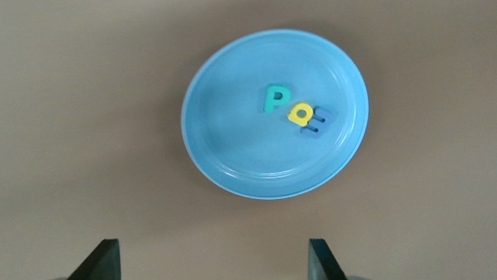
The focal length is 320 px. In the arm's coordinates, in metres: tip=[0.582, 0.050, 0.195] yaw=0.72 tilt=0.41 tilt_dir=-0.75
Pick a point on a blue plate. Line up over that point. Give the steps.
Blue plate: pixel (217, 106)
Going straight down, the gripper lands at: (216, 94)
Gap right in the picture ~ 0.000 m
Gap up in the picture ~ -0.013 m
Picture right, in the arm's axes = (cos(yaw), sin(yaw)) = (cos(0.72), sin(0.72)) = (0.752, 0.659)
Picture up, in the arm's axes = (-sin(yaw), cos(yaw)) = (-0.659, 0.752)
Move = gap right * picture right + gap up * picture up = 0.000 * (0.752, 0.659) + (-0.013) * (-0.659, 0.752) = (0.009, -0.010) m
Target = tip + move = (0.582, 0.050) + (0.009, -0.010) = (0.591, 0.040) m
Length of the move = sqrt(0.009**2 + (-0.010)**2) = 0.013 m
Lined up already (within 0.02 m)? 0.013 < 0.02, so yes
